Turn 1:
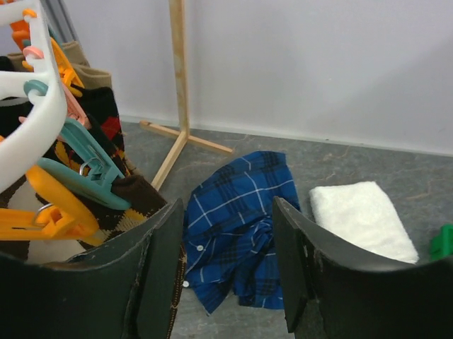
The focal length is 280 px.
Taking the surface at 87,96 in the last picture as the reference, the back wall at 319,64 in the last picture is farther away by 380 millimeters.
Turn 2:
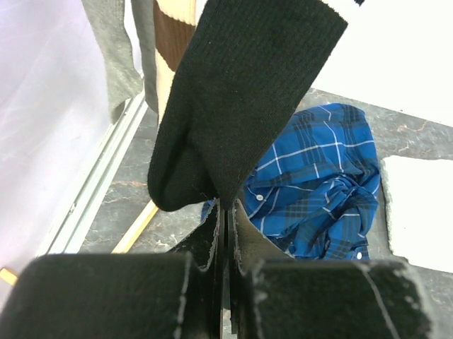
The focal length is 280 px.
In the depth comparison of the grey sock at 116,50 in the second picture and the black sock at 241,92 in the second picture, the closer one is the black sock.
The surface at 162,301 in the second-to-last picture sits 103 millimeters from the camera.
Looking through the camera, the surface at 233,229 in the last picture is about 100 millimeters away.
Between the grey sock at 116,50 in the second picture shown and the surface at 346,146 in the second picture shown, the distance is 426 millimeters.
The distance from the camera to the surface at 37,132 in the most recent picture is 414 millimeters.
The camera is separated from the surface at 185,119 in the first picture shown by 696 millimeters.
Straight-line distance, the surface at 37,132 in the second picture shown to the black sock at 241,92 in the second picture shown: 418 millimeters.
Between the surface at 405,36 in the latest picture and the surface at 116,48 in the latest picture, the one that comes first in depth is the surface at 116,48 in the latest picture.
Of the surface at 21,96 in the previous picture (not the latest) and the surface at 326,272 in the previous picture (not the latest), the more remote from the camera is the surface at 21,96 in the previous picture (not the latest).
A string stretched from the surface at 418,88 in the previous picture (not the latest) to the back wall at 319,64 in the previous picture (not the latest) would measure 264 millimeters.
